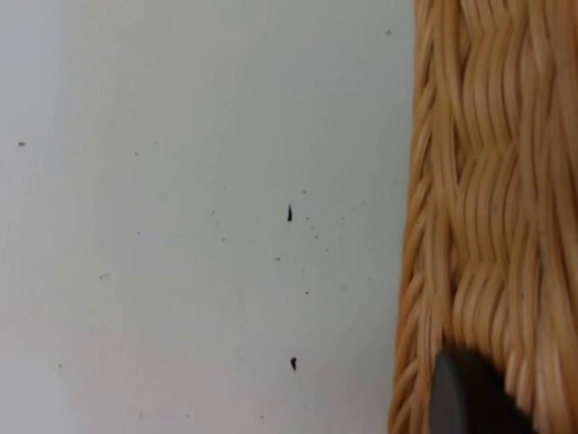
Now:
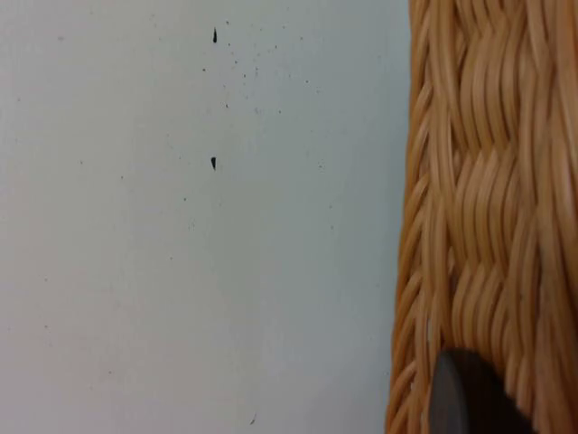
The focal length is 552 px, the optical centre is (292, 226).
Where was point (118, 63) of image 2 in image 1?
[174, 283]
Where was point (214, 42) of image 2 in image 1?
[288, 220]
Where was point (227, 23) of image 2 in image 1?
[302, 191]
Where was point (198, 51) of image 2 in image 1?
[269, 237]
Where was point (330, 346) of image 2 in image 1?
out of view
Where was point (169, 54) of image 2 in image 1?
[234, 252]
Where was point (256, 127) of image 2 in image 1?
[344, 310]
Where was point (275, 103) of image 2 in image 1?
[366, 274]
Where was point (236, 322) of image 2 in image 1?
out of view
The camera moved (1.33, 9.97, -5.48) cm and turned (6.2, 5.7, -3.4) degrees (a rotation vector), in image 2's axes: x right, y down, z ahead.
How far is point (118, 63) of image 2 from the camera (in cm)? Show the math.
Match in image 1: (174, 283)
Lens distortion: small
Corrected for the turn = (174, 283) rotated by (-6.2, -5.7, 3.4) degrees = (107, 338)
Shift in y = 338 − 63 = 275 px
Pixels from centre = 338 − 226 = 112 px
Depth = (focal length × move down − pixels from centre × move ahead) / shift = (552 × 9.97 − 112 × (-5.48)) / 275 = (5503.44 − (-613.76)) / 275 = 6117.2 / 275 = 22.2 cm
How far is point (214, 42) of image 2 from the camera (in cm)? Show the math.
Match in image 1: (288, 220)
Lens distortion: small
Corrected for the turn = (288, 220) rotated by (-6.2, -5.7, 3.4) degrees = (231, 278)
Shift in y = 278 − 42 = 236 px
Pixels from centre = 278 − 226 = 52 px
Depth = (focal length × move down − pixels from centre × move ahead) / shift = (552 × 9.97 − 52 × (-5.48)) / 236 = (5503.44 − (-284.96)) / 236 = 5788.4 / 236 = 24.5 cm
